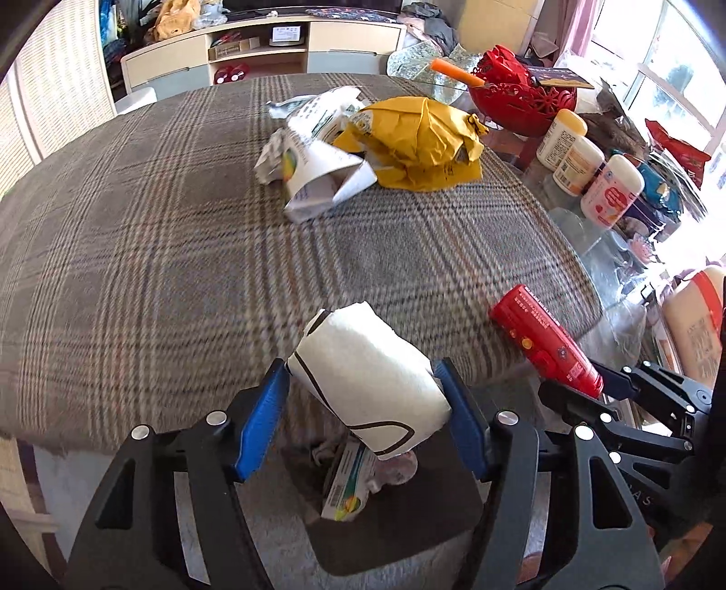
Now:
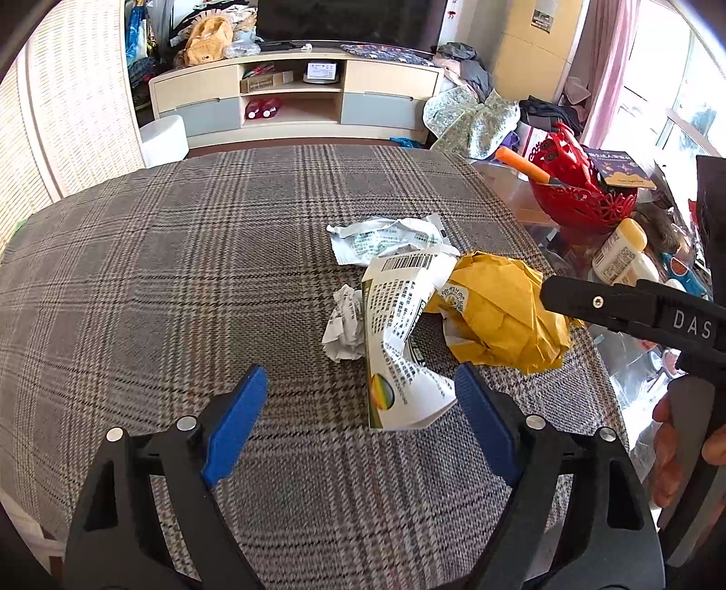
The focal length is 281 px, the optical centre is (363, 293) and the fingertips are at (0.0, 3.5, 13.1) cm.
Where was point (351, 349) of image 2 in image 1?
[278, 170]
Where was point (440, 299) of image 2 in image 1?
[352, 126]
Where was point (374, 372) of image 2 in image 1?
[284, 154]
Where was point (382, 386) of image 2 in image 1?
[288, 158]
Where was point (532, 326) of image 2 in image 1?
[423, 113]
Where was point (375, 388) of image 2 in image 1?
[285, 164]
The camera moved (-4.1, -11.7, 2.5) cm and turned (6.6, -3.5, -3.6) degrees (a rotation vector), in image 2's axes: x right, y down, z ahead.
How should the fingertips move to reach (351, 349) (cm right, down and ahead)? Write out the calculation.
Same point in image 1: (278, 170)
Lens distortion: too large to triangulate
Depth ≈ 19.0 cm
Right of the camera = (x - centre x) · depth / focal length = (351 - 363) · 19.0 / 281 = -0.8 cm
Down from the camera = (y - centre y) · depth / focal length = (349 - 293) · 19.0 / 281 = 3.8 cm
From the fingertips = (right, down, depth) - fingertips = (-0.8, 3.8, 19.0) - (0.0, 3.5, 13.1) = (-0.8, 0.3, 5.9) cm
Would the fingertips close on that exact spot? no
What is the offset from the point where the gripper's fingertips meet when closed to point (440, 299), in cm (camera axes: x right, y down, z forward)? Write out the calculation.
Same point in image 1: (352, 126)
Lens distortion: too large to triangulate
Depth ≈ 19.1 cm
Right of the camera = (x - centre x) · depth / focal length = (440 - 363) · 19.1 / 281 = 5.2 cm
Down from the camera = (y - centre y) · depth / focal length = (299 - 293) · 19.1 / 281 = 0.4 cm
From the fingertips = (right, down, depth) - fingertips = (5.2, 0.4, 19.1) - (0.0, 3.5, 13.1) = (5.2, -3.1, 6.0) cm
Would the fingertips close on that exact spot? no
